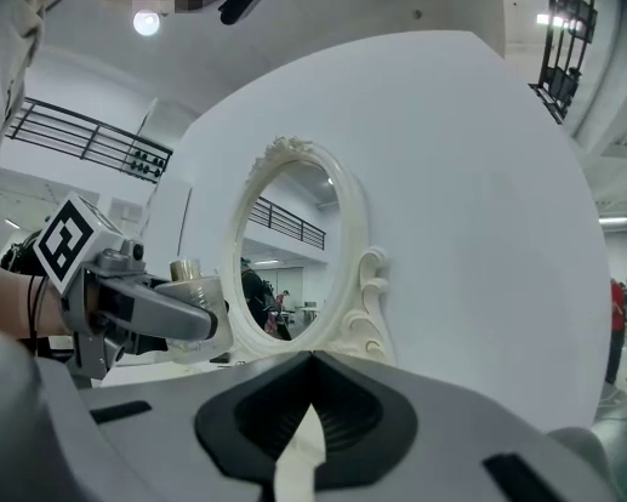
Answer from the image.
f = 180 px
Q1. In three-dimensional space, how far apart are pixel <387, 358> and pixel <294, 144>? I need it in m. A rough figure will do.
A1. 0.60 meters.

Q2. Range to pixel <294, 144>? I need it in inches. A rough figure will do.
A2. 20 inches.

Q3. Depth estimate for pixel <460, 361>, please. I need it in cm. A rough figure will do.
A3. 25 centimeters.

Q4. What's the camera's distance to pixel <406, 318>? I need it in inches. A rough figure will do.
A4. 13 inches.

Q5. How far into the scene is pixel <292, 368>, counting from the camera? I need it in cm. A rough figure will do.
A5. 8 centimeters.

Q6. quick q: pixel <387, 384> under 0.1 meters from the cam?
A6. Yep.

